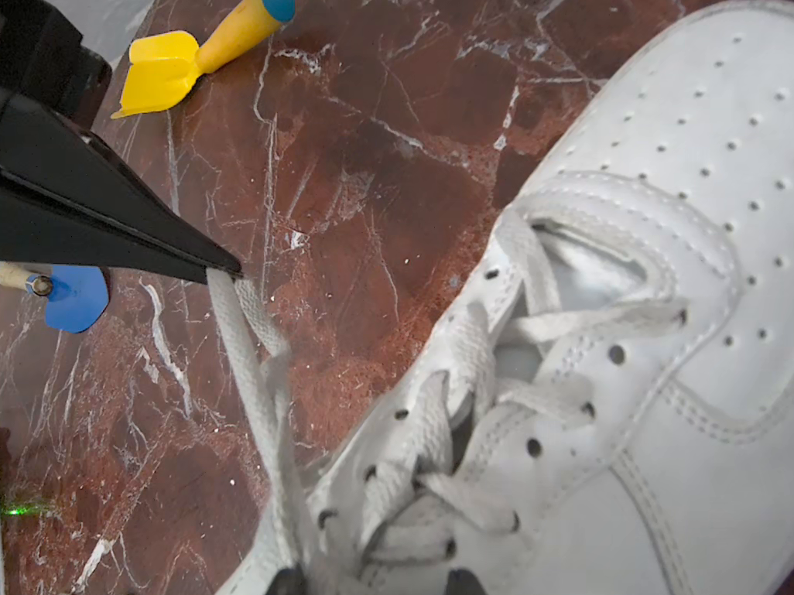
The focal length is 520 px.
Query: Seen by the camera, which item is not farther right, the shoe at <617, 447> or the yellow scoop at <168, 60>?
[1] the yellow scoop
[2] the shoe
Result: 1
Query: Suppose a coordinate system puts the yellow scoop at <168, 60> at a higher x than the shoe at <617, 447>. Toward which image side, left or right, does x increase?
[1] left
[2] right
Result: 1
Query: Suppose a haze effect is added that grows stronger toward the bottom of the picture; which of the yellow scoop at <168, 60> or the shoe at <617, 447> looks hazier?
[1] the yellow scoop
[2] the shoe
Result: 2
